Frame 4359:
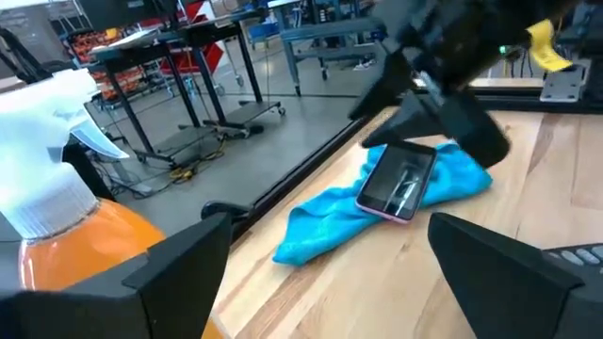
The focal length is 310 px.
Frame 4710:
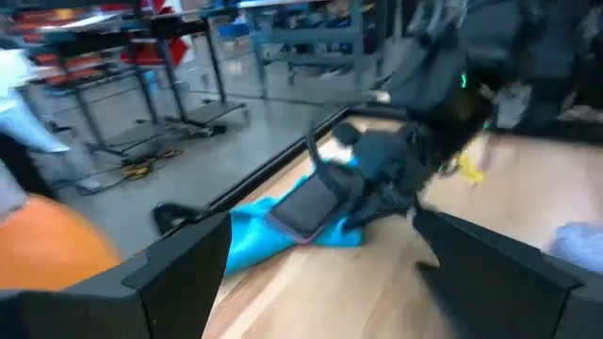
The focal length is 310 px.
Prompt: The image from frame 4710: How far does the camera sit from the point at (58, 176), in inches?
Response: 89.3 inches

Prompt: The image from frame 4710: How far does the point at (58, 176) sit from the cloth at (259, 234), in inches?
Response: 102.8 inches

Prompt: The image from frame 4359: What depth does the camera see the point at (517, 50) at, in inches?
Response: 9.1 inches

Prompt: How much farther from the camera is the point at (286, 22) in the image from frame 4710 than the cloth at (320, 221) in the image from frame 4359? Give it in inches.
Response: 111.7 inches

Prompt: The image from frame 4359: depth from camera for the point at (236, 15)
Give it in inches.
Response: 106.9 inches

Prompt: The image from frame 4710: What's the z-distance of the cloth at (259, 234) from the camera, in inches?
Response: 14.4 inches

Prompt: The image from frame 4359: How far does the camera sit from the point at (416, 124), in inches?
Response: 10.3 inches

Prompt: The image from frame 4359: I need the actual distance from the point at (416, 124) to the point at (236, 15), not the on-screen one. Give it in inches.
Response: 114.0 inches

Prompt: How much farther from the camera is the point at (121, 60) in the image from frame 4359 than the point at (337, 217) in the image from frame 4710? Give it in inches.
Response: 74.4 inches

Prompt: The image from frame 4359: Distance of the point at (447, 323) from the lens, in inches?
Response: 10.5 inches

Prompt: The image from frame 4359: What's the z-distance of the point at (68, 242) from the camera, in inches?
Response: 5.8 inches

